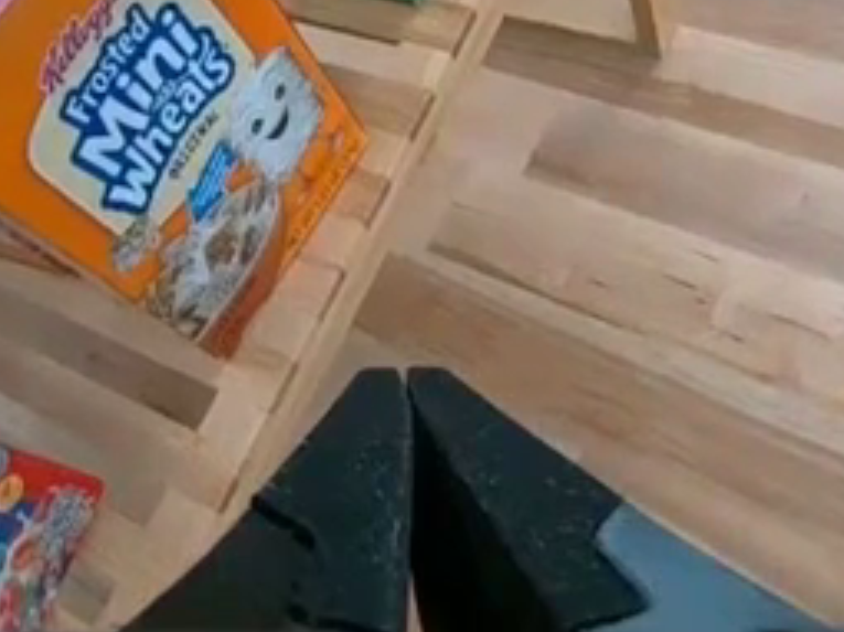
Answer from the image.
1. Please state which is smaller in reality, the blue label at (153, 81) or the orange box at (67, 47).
blue label
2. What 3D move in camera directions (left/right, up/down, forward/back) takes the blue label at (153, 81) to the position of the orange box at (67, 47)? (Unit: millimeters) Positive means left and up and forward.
13, 3, -20
